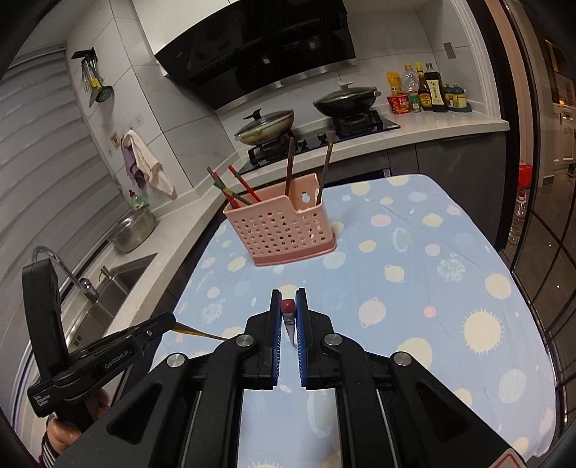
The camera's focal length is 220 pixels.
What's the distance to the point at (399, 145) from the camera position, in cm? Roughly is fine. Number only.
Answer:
69
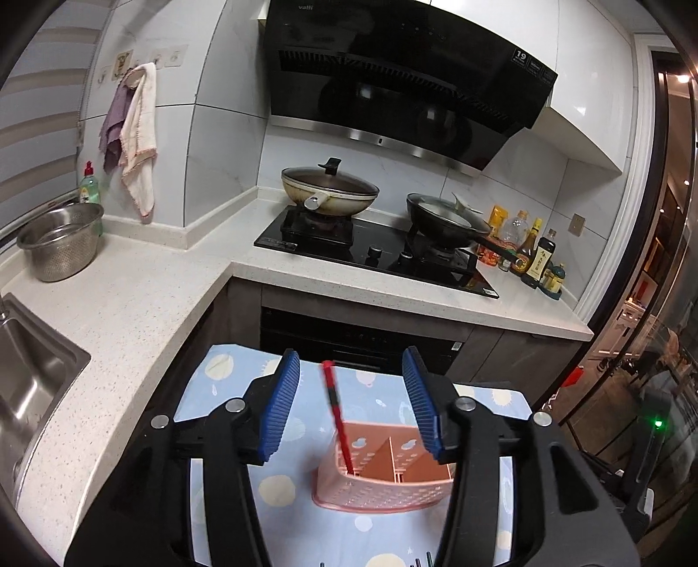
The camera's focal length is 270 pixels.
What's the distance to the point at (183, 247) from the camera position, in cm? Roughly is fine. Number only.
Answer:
57
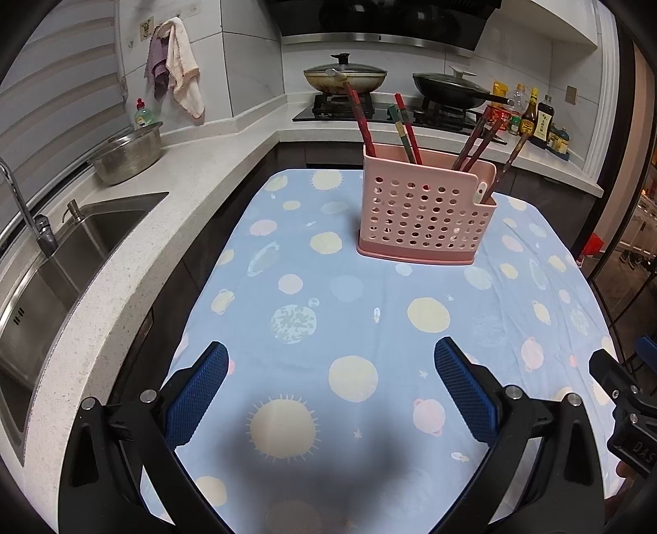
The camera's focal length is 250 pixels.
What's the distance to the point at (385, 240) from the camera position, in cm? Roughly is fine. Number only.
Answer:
34
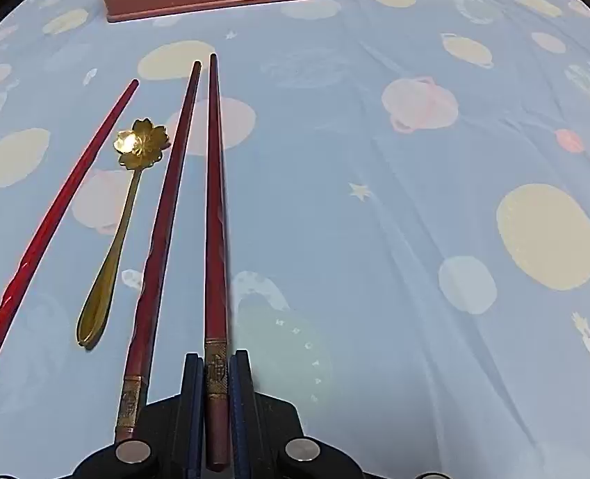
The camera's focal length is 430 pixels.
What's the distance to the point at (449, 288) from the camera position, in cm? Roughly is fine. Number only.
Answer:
15
